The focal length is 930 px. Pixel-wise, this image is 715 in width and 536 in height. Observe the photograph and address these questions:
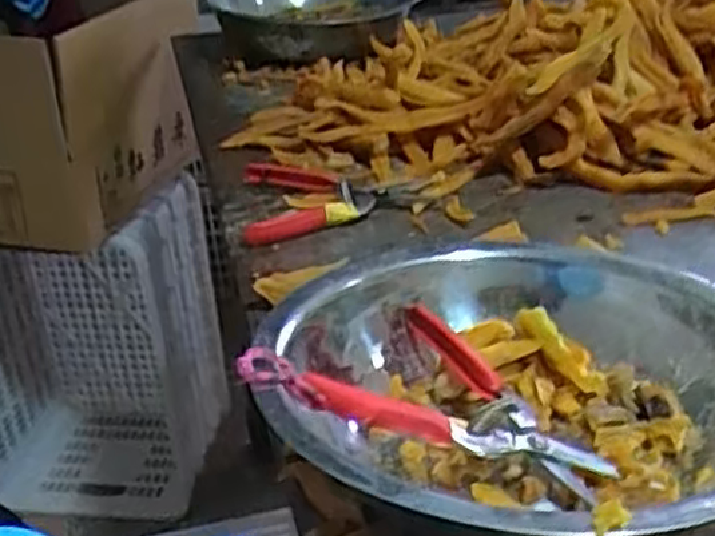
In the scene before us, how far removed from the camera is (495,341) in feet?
1.886

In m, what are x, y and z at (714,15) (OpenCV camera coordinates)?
(0.360, -0.255, 0.951)

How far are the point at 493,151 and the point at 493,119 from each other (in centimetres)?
4.0

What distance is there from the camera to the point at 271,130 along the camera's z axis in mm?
967

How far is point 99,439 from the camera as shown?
1.713 m

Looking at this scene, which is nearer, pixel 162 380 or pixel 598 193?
pixel 598 193

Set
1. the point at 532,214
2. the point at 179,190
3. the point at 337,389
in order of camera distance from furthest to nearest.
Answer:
the point at 179,190 → the point at 532,214 → the point at 337,389

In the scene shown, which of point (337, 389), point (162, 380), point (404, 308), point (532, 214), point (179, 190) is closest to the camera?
point (337, 389)

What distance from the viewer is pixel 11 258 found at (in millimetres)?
1614

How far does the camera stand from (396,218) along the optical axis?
2.629ft

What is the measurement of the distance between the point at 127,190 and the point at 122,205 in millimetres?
22

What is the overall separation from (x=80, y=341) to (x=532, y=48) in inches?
42.80

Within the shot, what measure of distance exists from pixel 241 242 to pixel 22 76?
0.517 metres

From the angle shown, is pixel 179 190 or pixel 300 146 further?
pixel 179 190

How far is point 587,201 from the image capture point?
80.5 centimetres

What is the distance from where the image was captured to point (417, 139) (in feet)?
3.047

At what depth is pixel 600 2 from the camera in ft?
2.868

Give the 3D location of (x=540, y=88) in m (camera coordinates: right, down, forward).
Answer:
(0.161, -0.157, 0.825)

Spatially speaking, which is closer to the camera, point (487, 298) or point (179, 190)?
point (487, 298)

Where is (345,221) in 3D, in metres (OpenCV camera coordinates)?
(-0.010, -0.039, 0.783)

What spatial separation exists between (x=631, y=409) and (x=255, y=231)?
35.4 cm

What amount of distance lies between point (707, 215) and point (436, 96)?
30.4 cm

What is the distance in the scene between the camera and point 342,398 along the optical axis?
0.472m
